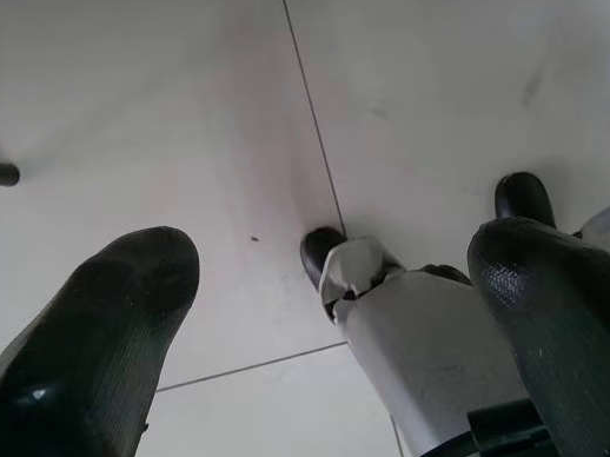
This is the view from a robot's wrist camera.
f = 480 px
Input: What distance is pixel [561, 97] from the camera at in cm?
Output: 64.3 cm.
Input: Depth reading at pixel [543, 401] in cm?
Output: 8.1 cm.
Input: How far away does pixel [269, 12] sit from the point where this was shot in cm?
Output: 62.7 cm.
